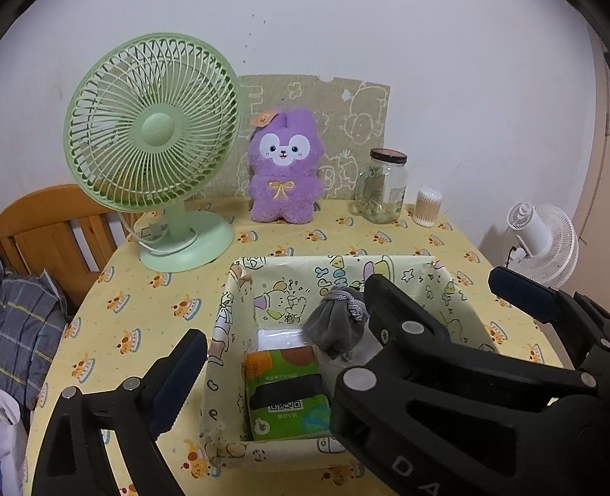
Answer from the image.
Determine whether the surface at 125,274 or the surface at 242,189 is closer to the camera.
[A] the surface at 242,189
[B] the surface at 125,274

[B]

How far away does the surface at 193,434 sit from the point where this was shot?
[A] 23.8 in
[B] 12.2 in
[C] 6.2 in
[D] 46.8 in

[C]

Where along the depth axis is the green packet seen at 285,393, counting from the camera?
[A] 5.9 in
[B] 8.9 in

[A]

